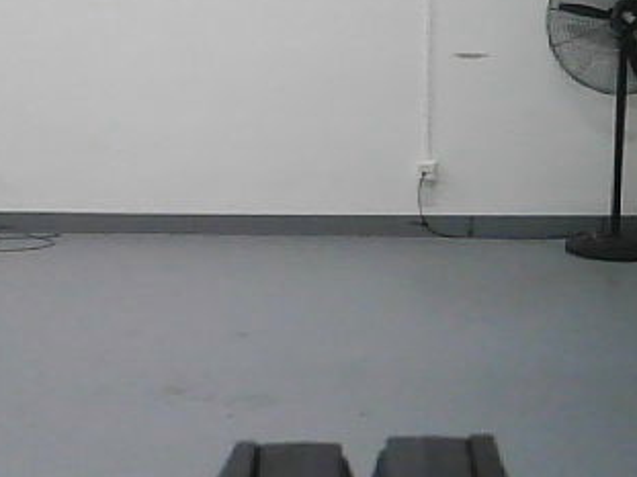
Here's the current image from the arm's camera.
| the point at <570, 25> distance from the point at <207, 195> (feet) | 5.5 |
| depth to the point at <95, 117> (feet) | 14.4 |
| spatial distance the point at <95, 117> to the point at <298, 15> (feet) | 3.2 |
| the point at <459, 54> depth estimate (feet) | 13.7 |
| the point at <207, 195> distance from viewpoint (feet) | 14.6 |
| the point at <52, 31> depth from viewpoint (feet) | 14.2 |
